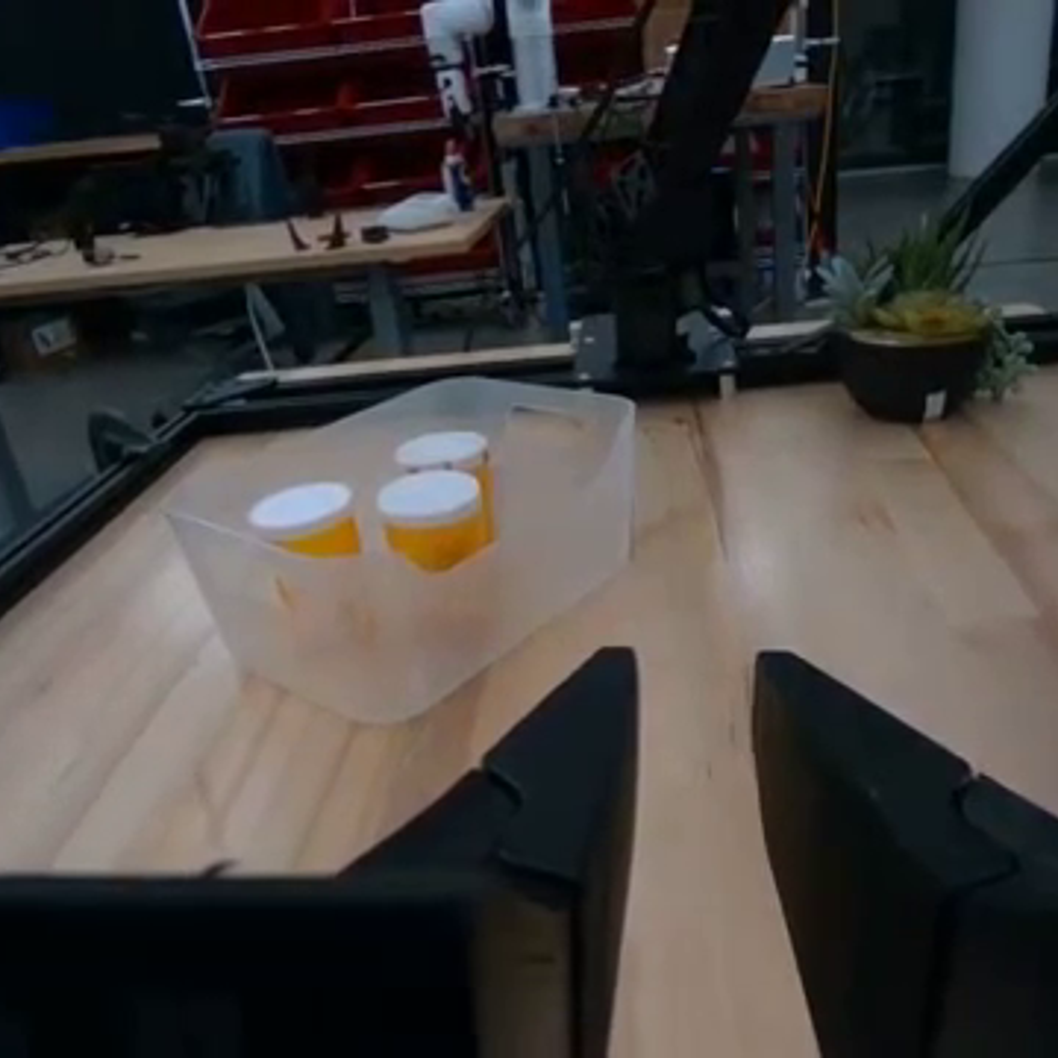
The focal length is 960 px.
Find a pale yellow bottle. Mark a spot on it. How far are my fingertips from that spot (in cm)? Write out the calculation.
Where the fingertips would meet: pixel (713, 705), depth: about 11.0 cm
Pale yellow bottle: pixel (430, 504), depth: about 41.7 cm
Ahead = object depth - fingertip depth = 41.7 - 11.0 = 30.7 cm
Right of the fingertips: about -9.5 cm
Down from the fingertips: about -3.4 cm
Distance = sqrt(ahead^2 + right^2 + down^2) = sqrt(30.7^2 + (-9.5)^2 + (-3.4)^2) = 32.3 cm
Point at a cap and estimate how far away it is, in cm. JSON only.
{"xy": [451, 451], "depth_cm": 46.8}
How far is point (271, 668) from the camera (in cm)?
42.2
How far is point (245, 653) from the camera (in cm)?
43.2
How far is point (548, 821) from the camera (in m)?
0.067
